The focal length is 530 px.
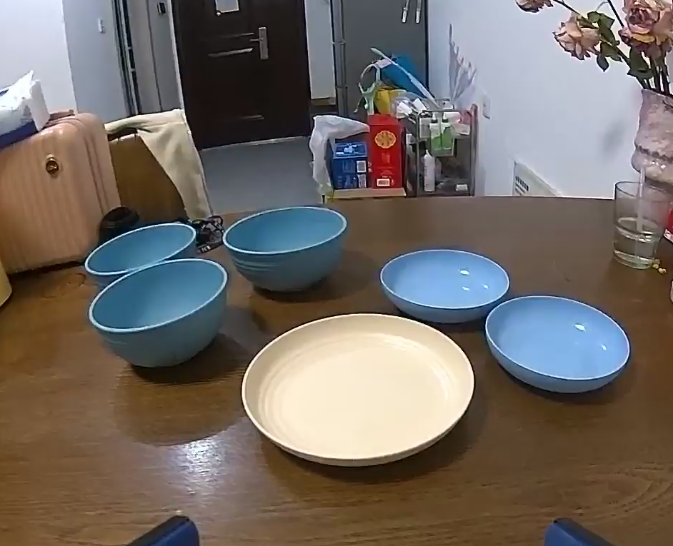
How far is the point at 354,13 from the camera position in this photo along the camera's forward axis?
120.80 inches

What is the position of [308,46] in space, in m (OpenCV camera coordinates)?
(-0.296, -2.218, 4.809)

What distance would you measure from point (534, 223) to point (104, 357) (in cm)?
67.2

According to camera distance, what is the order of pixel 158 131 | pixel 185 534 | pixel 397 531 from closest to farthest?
pixel 185 534 < pixel 397 531 < pixel 158 131

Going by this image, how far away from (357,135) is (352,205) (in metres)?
1.790

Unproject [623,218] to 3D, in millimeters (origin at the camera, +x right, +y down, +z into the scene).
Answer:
(399, -95, 675)

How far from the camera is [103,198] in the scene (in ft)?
2.787

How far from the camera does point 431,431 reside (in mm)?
410

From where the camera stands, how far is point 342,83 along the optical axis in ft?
10.750

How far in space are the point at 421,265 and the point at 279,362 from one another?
0.241m

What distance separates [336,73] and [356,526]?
10.983ft

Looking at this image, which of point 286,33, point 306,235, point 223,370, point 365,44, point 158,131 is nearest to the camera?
point 223,370

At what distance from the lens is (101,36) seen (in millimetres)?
3106

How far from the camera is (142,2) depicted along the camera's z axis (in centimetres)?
392.0

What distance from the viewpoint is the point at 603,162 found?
1.175 meters

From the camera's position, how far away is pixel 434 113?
7.582 feet

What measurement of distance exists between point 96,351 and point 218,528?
32.6 centimetres

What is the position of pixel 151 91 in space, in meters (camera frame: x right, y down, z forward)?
(-1.577, -1.631, 4.214)

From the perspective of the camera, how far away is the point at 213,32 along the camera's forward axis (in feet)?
15.361

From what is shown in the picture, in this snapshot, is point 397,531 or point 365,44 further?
point 365,44

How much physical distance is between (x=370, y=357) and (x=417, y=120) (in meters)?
1.945

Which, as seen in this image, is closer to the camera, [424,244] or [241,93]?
[424,244]

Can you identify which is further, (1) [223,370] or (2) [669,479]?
(1) [223,370]
